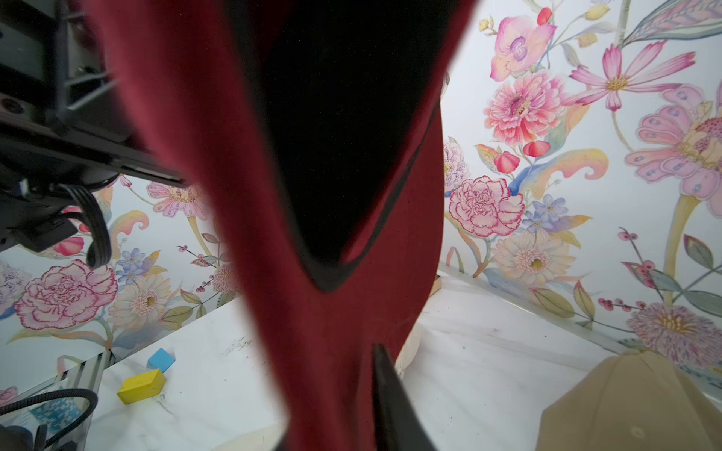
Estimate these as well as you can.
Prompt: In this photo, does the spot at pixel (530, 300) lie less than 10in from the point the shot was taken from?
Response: no

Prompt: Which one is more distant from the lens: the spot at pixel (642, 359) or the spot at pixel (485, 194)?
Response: spot at pixel (485, 194)

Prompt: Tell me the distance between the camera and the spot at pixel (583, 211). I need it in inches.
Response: 15.9

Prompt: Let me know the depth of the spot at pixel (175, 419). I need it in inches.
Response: 16.4

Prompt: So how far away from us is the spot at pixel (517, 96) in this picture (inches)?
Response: 16.6

